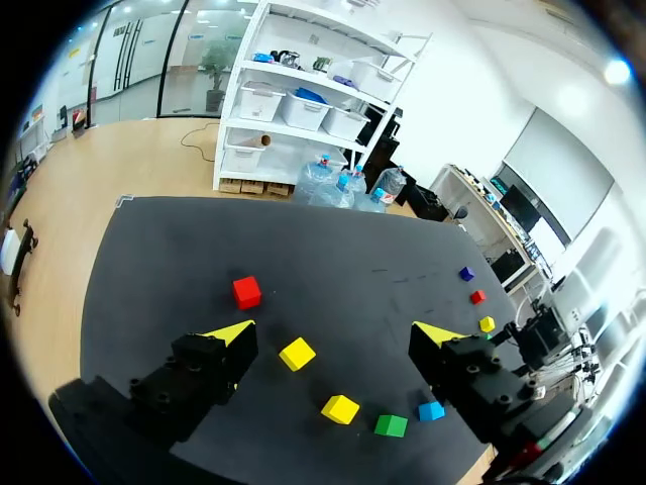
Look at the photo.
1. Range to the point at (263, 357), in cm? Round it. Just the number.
23
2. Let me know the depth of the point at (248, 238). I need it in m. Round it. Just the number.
0.35
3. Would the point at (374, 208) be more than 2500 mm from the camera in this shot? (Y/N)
N
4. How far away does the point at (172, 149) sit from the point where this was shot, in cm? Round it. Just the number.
155
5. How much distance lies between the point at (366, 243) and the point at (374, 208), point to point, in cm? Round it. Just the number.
103
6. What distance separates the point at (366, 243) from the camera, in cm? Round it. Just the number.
47
